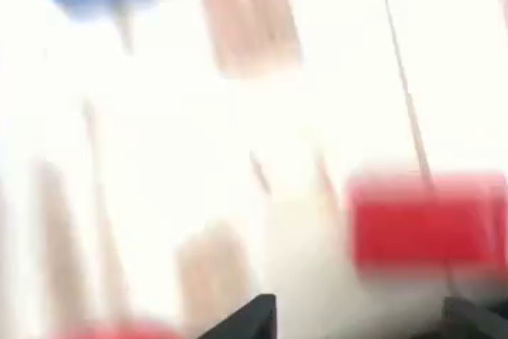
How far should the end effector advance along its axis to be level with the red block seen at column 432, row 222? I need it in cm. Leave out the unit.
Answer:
7.9
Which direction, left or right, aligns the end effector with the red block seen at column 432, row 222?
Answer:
right
